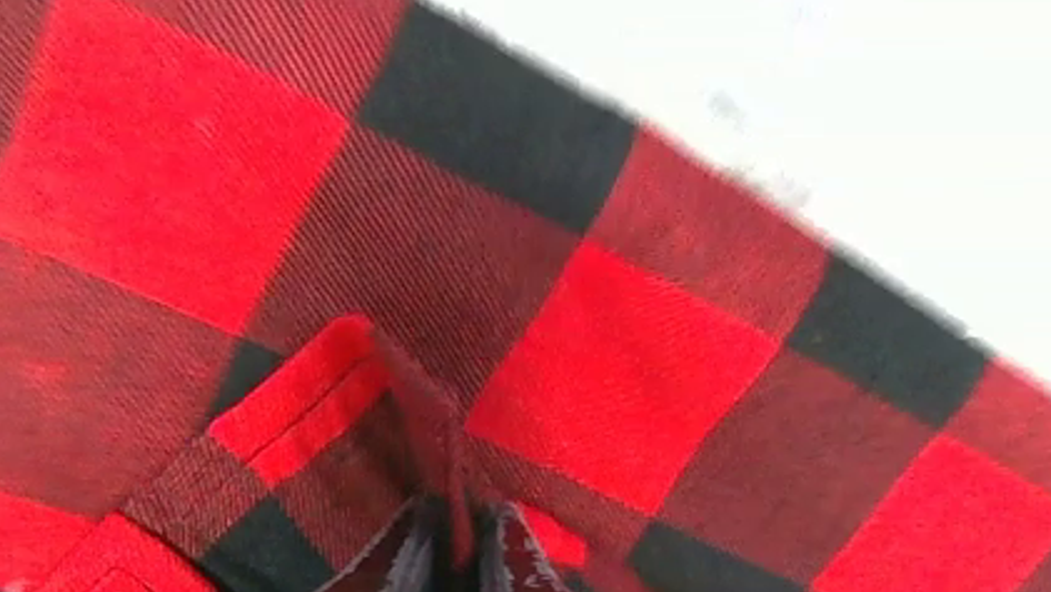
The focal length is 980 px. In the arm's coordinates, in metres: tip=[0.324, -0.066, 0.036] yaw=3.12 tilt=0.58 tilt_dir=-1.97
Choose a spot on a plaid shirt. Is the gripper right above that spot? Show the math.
Plaid shirt: at (146, 248)
Spot straight below the gripper: (453, 500)
Offset right in the picture ≈ -0.044 m
Offset up in the picture ≈ 0.040 m
Picture right, in the arm's axes = (cos(yaw), sin(yaw)) = (cos(3.12), sin(3.12)) = (-1.000, 0.022)
Picture up, in the arm's axes = (-sin(yaw), cos(yaw)) = (-0.022, -1.000)
Move = offset right × picture right + offset up × picture up = -0.044 × (-1.000, 0.022) + 0.040 × (-0.022, -1.000) = (0.043, -0.041) m
New position = tip + move = (0.324, -0.066) + (0.043, -0.041) = (0.367, -0.107) m
Distance to move = √(0.043² + (-0.041)²) = 0.059 m
Lined up (within 0.02 m)? 0.059 ≥ 0.02, so no
